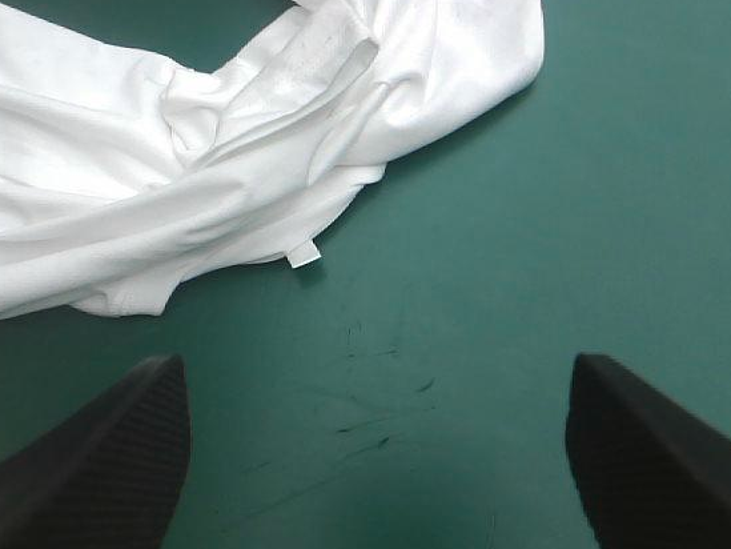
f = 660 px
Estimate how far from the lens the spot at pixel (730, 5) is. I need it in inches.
15.0
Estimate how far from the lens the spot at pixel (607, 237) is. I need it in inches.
13.4
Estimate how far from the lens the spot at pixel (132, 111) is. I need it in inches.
14.5
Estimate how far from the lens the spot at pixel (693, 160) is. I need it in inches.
13.8
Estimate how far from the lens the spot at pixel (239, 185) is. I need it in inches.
12.7
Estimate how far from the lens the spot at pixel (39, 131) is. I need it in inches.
14.3
